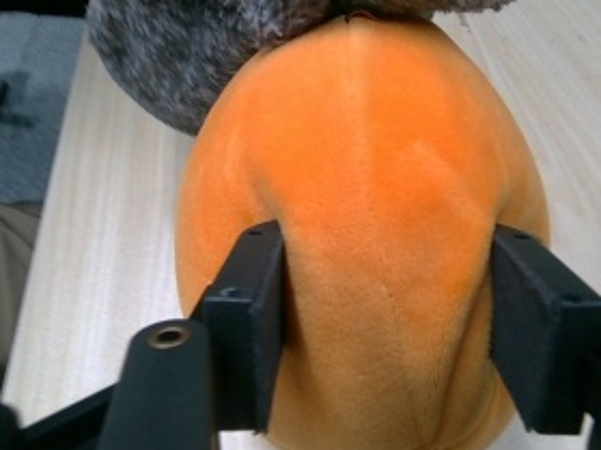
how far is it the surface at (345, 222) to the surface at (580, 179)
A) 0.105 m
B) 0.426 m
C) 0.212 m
C
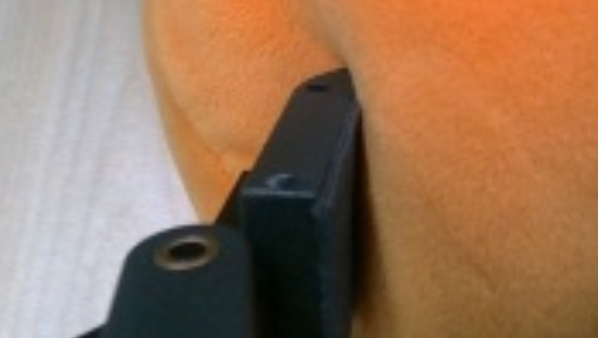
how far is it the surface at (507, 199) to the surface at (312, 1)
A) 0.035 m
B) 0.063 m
A
